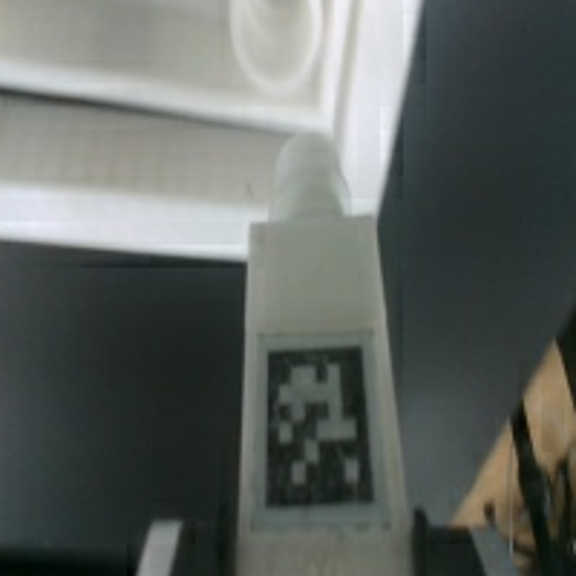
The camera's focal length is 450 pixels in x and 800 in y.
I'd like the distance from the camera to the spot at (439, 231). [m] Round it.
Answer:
About 0.25 meters.
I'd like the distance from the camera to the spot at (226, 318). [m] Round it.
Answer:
About 0.28 meters.
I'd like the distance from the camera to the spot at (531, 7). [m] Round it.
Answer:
About 0.19 meters.
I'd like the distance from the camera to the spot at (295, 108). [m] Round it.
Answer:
About 0.18 meters.
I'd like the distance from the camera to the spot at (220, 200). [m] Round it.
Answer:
About 0.19 meters.
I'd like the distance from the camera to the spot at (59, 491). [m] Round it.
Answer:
About 0.37 meters.
